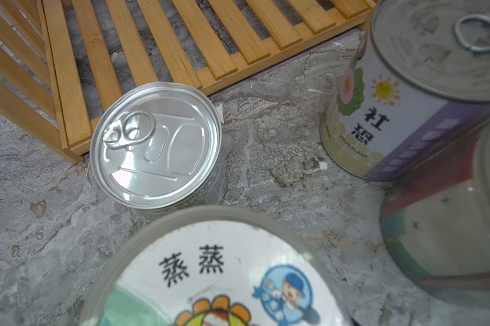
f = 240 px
Q: how far to the white-labelled tin located at (x=430, y=75) from the fingertips
Options: 50.4 centimetres | 25.7 centimetres | 13.1 centimetres
A: 13.1 centimetres
